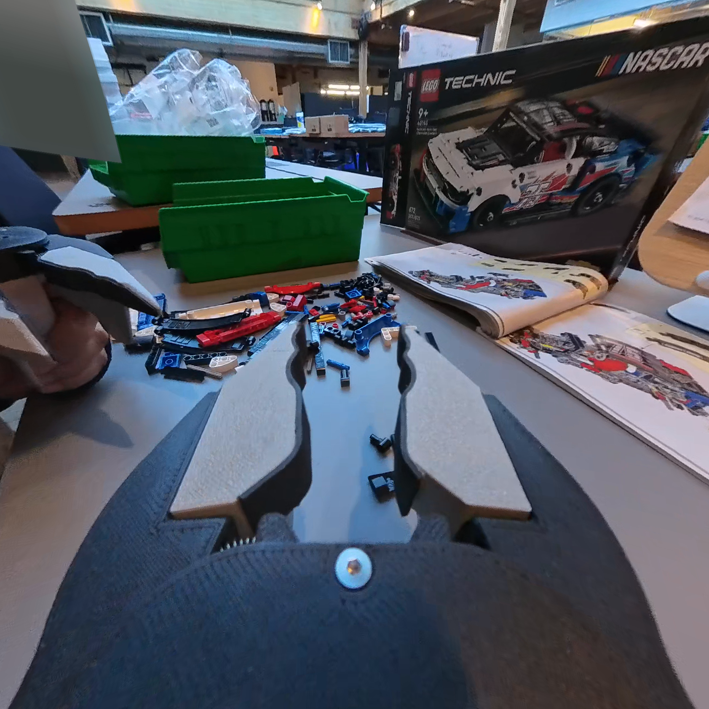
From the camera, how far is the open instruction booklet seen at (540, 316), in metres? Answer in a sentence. The open instruction booklet seen at (540, 316) appears at a camera distance of 0.337 metres.
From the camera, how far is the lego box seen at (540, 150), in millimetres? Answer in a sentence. The z-distance from the camera to the lego box seen at (540, 150) is 430 millimetres.
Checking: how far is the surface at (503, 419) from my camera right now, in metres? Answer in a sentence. In this image, the depth of the surface at (503, 419) is roughly 0.085 metres.
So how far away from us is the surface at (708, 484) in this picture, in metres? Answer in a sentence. Measured from the camera, the surface at (708, 484) is 0.196 metres away.
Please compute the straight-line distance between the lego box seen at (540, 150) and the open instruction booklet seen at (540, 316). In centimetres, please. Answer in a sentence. As the crow flies, the lego box seen at (540, 150) to the open instruction booklet seen at (540, 316) is 26.3 centimetres.
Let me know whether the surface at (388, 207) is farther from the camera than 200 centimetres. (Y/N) N
